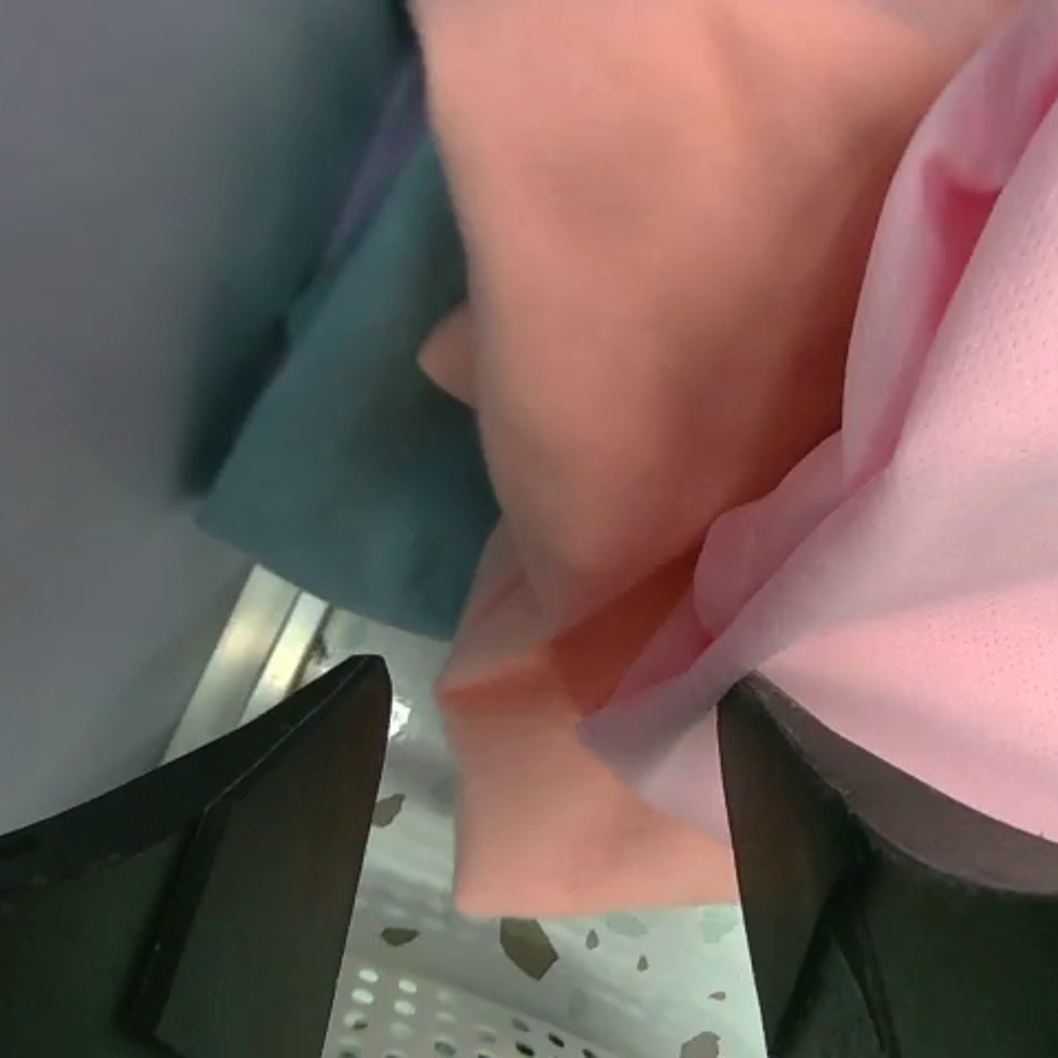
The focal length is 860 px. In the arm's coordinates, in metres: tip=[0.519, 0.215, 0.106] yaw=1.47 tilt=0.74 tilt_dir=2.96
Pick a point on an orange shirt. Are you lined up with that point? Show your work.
Orange shirt: at (651, 265)
Spot straight below the gripper: (548, 659)
Gap right in the picture ≈ 0.013 m
Gap up in the picture ≈ 0.065 m
Picture right, in the arm's axes = (cos(yaw), sin(yaw)) = (cos(1.47), sin(1.47)) = (0.101, 0.995)
Picture up, in the arm's axes = (-sin(yaw), cos(yaw)) = (-0.995, 0.101)
Move = gap right * picture right + gap up * picture up = 0.013 * (0.101, 0.995) + 0.065 * (-0.995, 0.101) = (-0.063, 0.019) m
Target = tip + move = (0.519, 0.215) + (-0.063, 0.019) = (0.456, 0.234) m
Length of the move = sqrt((-0.063)^2 + 0.019^2) = 0.066 m
Lined up (within 0.02 m)? 0.066 >= 0.02, so no
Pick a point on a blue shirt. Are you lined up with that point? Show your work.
Blue shirt: at (375, 441)
Spot straight below the gripper: (548, 659)
Gap right in the picture ≈ -0.034 m
Gap up in the picture ≈ 0.040 m
Picture right, in the arm's axes = (cos(yaw), sin(yaw)) = (cos(1.47), sin(1.47)) = (0.101, 0.995)
Picture up, in the arm's axes = (-sin(yaw), cos(yaw)) = (-0.995, 0.101)
Move = gap right * picture right + gap up * picture up = -0.034 * (0.101, 0.995) + 0.040 * (-0.995, 0.101) = (-0.043, -0.030) m
Target = tip + move = (0.519, 0.215) + (-0.043, -0.030) = (0.476, 0.185) m
Length of the move = sqrt((-0.043)^2 + (-0.030)^2) = 0.052 m
Lined up (within 0.02 m)? 0.052 >= 0.02, so no
